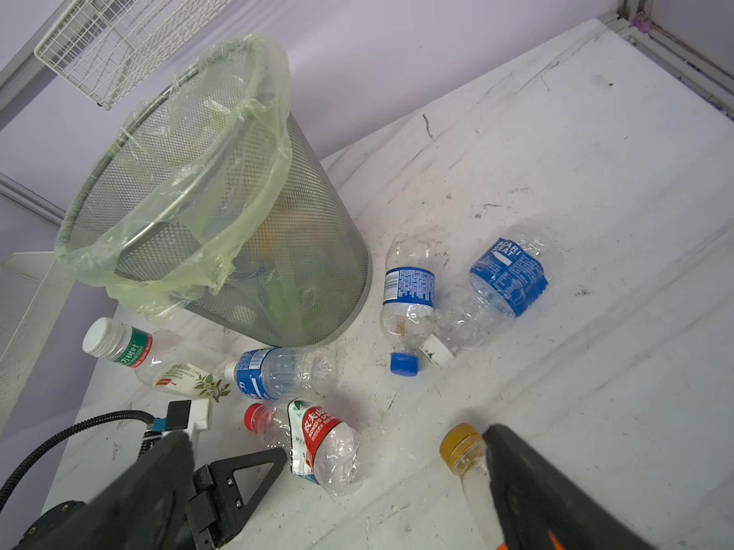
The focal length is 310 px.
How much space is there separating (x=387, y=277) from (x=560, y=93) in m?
0.359

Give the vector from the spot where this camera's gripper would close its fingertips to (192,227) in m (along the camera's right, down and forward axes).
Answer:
(-0.109, -0.079, 0.106)

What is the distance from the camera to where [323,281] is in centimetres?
35.4

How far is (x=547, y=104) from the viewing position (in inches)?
18.51

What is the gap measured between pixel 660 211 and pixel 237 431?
560 mm

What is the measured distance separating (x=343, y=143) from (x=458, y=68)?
24.4 cm

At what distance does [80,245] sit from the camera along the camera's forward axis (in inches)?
10.93

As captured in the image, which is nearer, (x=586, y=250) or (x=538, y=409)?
(x=538, y=409)

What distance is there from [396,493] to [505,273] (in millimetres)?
233

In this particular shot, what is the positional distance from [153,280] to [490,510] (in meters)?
0.330

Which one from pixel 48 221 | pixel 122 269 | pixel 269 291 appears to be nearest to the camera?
pixel 122 269

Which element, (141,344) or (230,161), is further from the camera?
(141,344)

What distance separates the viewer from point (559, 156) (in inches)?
16.68

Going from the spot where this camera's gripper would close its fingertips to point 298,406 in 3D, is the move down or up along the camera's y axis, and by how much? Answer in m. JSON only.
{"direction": "down", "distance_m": 0.087}

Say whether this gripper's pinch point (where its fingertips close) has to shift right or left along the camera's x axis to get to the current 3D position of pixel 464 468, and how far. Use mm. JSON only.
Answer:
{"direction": "right", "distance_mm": 95}

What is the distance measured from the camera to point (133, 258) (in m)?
0.194

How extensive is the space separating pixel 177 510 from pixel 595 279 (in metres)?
0.390

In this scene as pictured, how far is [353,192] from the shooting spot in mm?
555

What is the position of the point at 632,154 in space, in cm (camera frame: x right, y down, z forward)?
(30.3, -13.1, 38.8)

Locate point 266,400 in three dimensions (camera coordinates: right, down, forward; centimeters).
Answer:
(-12.7, 14.7, 38.0)

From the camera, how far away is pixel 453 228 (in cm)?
43.8

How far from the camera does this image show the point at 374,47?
0.517m

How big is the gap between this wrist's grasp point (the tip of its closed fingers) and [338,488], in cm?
26.0

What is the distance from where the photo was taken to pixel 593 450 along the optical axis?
28.5cm

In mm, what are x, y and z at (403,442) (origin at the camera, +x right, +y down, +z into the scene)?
(37, 168, 341)

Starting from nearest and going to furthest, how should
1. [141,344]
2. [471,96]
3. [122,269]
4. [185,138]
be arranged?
1. [122,269]
2. [141,344]
3. [185,138]
4. [471,96]

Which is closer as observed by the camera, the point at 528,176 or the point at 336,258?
the point at 336,258
